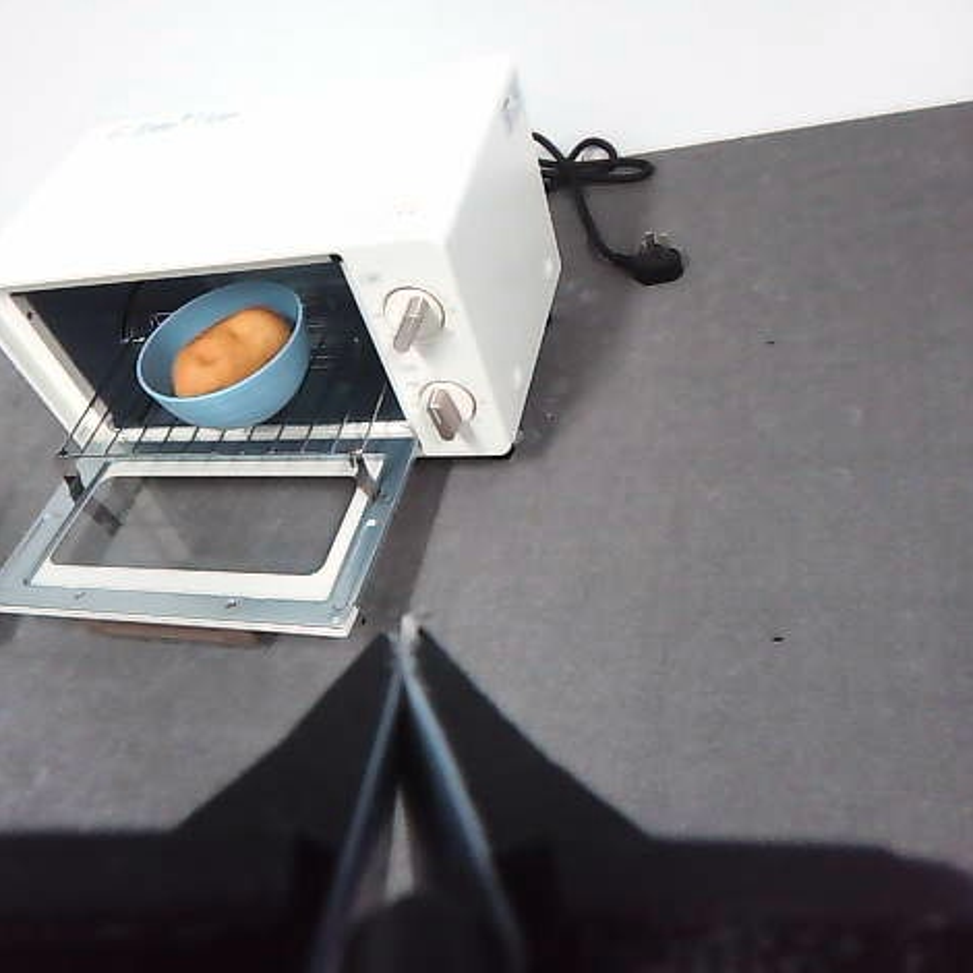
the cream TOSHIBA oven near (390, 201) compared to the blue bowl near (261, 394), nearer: The cream TOSHIBA oven
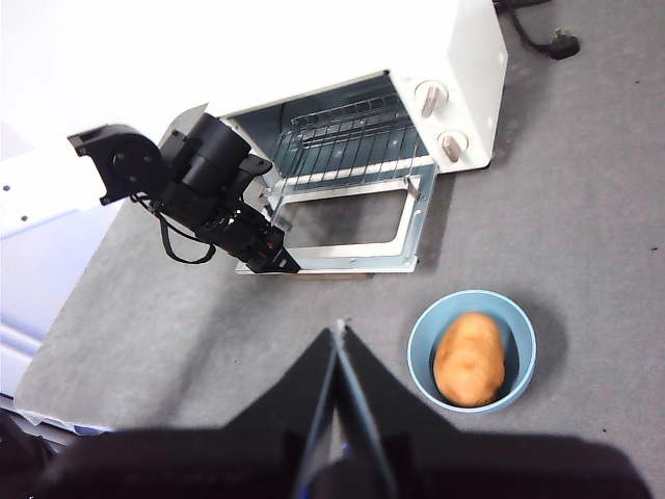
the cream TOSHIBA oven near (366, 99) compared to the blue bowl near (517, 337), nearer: The blue bowl
